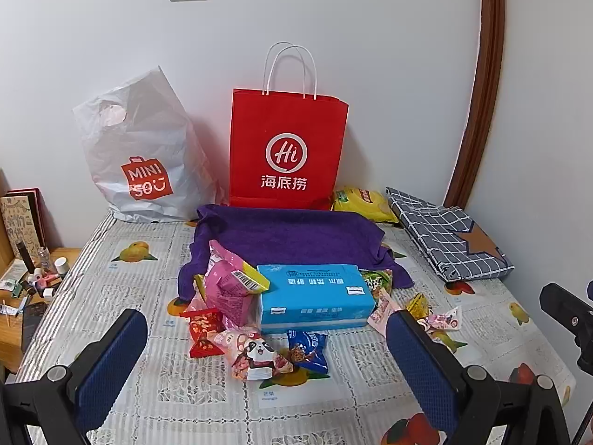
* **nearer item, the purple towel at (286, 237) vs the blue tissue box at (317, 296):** blue tissue box
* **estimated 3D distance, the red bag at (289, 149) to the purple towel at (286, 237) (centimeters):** 18
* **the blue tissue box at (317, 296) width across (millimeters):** 93
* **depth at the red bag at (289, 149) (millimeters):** 559
